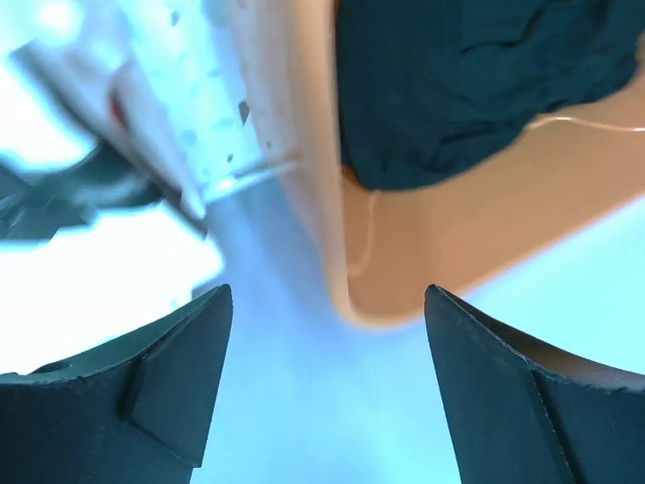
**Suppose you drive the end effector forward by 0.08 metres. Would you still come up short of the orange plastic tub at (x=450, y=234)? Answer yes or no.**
yes

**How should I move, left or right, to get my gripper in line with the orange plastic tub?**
right

